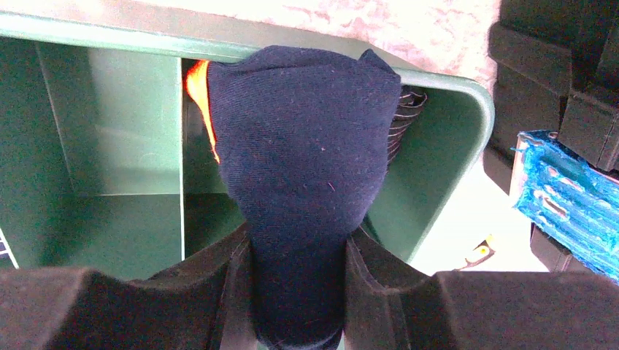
(1) The point at (x=320, y=171) — depth (mm)? Format: JSON
Solution: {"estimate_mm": 96}
(2) what depth is the point at (x=423, y=268) at
Answer in mm. Format: JSON
Solution: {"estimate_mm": 376}
(3) How far does the point at (x=249, y=310) lie from the point of view of this shot (mm)? Format: JSON
Solution: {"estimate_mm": 98}
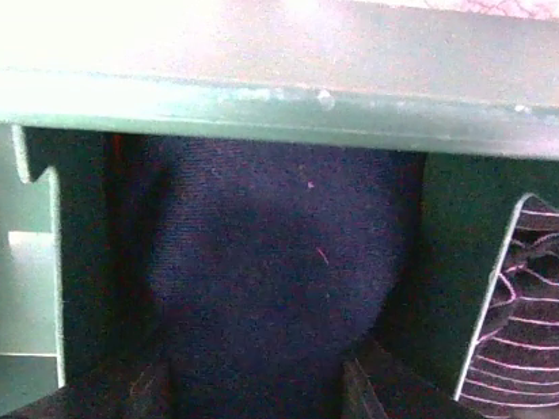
(4) The point at (x=170, y=369) — depth (mm)? Format: JSON
Solution: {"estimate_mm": 104}
(5) what depth is the point at (x=185, y=374) at
Answer in mm. Format: JSON
Solution: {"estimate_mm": 103}
(6) How far does the point at (x=248, y=324) lie from the point of view of this shot (mm)? Format: JSON
Solution: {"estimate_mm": 98}
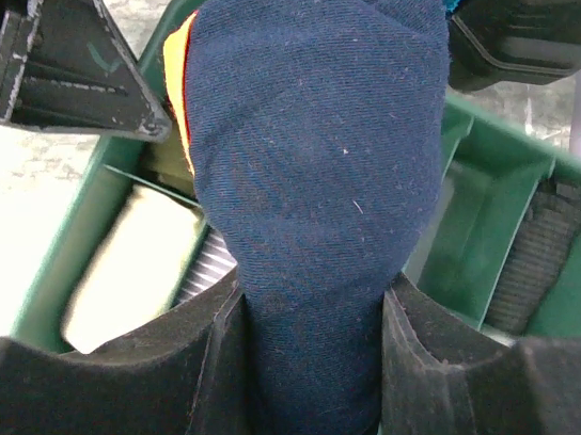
(7) The point at (x=518, y=323) — depth (mm)? Format: JSON
Solution: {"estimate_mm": 306}
(8) what depth is the point at (x=462, y=1) at
Answer in mm. Format: JSON
Solution: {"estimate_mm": 225}
(9) How far does the point at (x=101, y=43) lie from the point of view of this shot (mm)? Format: JSON
Solution: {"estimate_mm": 213}
